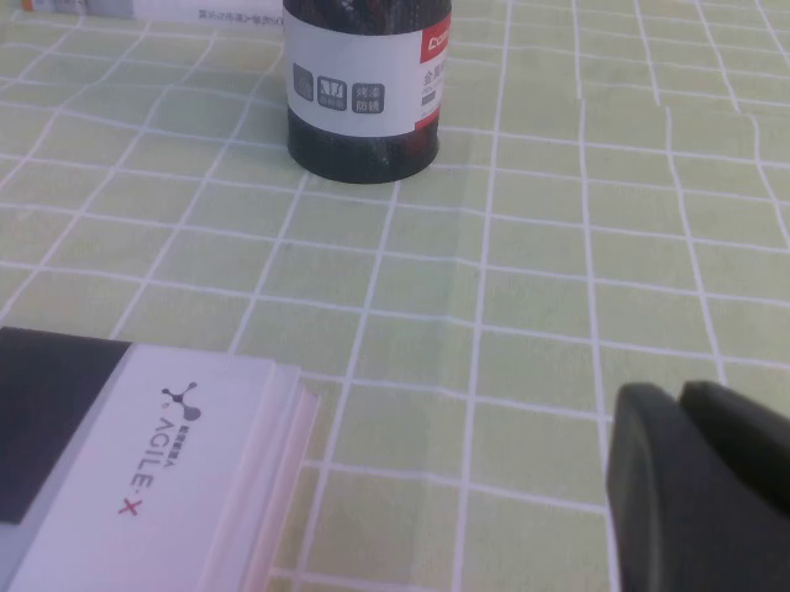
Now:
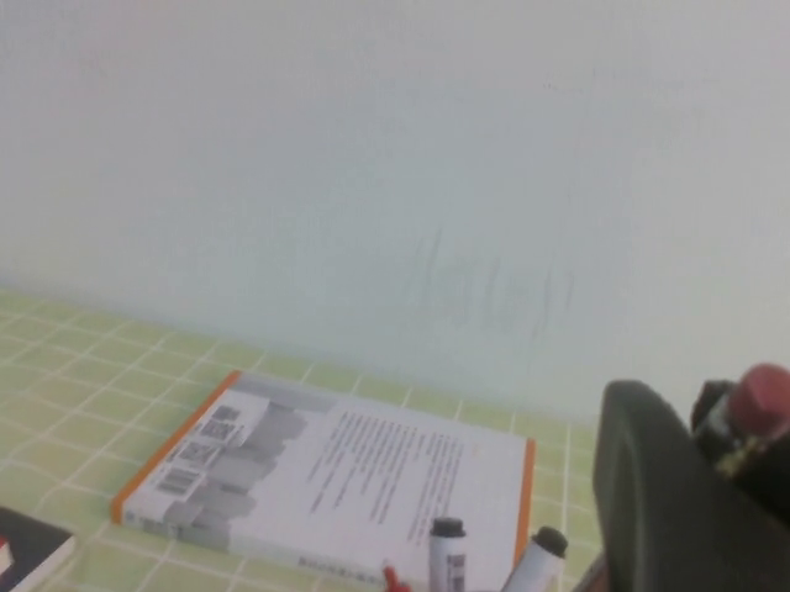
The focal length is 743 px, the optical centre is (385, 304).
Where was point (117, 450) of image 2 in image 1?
out of view
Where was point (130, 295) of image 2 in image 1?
out of view
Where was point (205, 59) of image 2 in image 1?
out of view
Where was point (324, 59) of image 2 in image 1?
out of view
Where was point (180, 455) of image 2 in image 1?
out of view
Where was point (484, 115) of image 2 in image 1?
out of view
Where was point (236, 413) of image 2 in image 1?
out of view
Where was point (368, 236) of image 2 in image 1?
out of view
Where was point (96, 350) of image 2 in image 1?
out of view
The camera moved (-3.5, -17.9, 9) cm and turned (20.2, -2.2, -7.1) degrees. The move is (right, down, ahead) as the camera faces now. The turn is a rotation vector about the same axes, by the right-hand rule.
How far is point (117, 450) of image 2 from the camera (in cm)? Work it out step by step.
Same point in image 1: out of view, so can't triangulate
Depth by eye ≈ 55.1 cm
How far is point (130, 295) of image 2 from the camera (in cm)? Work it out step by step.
Same point in image 1: out of view, so can't triangulate
Depth by eye ≈ 74.1 cm
